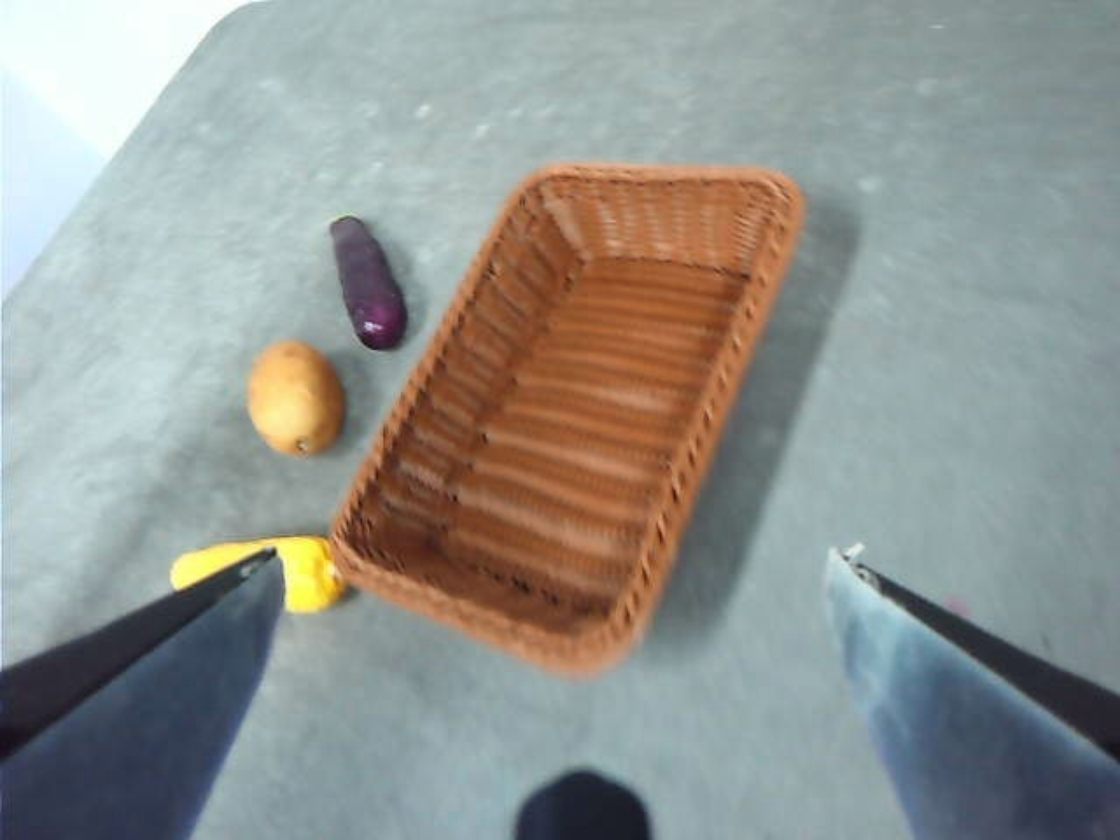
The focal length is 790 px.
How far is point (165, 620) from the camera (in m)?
0.098
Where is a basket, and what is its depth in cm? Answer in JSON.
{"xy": [518, 503], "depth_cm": 45.4}
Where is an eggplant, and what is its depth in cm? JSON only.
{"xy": [371, 293], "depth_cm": 54.9}
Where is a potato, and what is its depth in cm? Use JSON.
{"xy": [298, 401], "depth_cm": 50.2}
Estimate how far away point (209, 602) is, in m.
0.104
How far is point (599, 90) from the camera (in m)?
0.625
